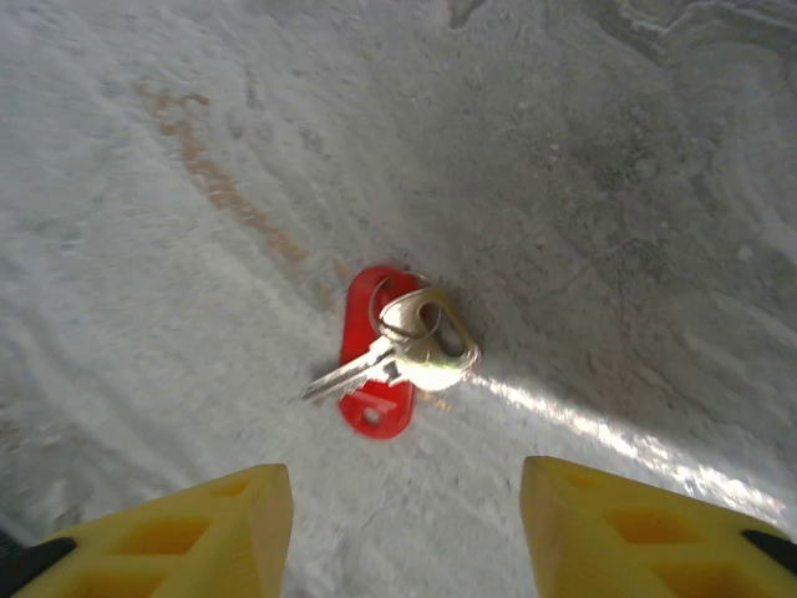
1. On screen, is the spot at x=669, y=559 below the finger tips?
Yes.
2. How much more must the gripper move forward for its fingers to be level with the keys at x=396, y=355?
That'd be 0.035 m.
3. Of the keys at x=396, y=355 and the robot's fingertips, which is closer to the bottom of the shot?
The robot's fingertips are closer to the bottom edge than the keys at x=396, y=355.
